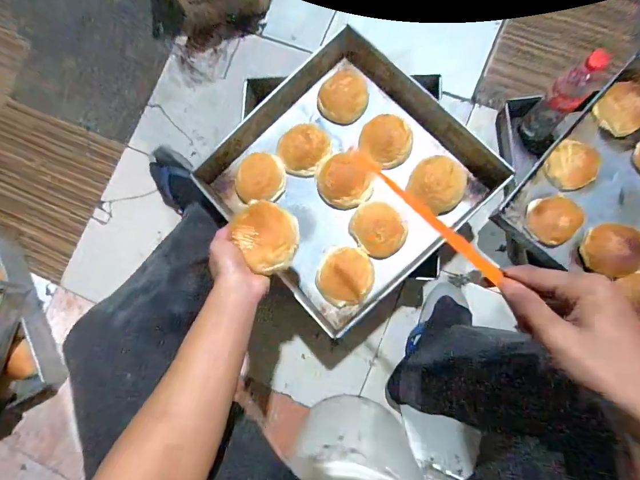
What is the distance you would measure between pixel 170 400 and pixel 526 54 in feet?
3.13

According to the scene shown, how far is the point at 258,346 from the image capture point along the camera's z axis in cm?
83.3

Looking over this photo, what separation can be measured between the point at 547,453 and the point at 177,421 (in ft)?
1.21

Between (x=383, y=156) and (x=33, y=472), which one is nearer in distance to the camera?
(x=383, y=156)

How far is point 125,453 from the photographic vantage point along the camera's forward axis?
11.44 inches

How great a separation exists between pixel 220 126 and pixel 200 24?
0.28 m

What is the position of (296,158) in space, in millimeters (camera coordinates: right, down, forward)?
(-46, -157, 661)

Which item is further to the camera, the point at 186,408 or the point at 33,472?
the point at 33,472

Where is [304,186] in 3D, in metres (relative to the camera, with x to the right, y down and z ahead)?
(-0.031, -0.110, 0.698)

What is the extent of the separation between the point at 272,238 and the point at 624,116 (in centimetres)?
76.0

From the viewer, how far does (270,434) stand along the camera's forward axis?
30.22 inches

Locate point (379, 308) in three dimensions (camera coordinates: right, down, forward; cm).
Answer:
(13.7, 15.9, 79.6)

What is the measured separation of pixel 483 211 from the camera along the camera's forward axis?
2.540 feet

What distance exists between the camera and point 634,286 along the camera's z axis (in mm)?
682

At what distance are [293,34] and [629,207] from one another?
2.864 ft

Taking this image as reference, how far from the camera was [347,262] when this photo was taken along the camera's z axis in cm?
63.4

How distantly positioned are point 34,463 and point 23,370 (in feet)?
0.78

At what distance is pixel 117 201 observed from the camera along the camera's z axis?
2.997 ft

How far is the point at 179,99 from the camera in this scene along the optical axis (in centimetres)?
92.5

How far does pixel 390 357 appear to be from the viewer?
0.78 meters

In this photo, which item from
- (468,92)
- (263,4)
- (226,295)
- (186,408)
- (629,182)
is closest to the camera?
(186,408)

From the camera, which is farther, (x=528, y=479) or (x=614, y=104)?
(x=614, y=104)

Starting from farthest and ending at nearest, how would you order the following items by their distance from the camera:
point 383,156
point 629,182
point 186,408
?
1. point 629,182
2. point 383,156
3. point 186,408
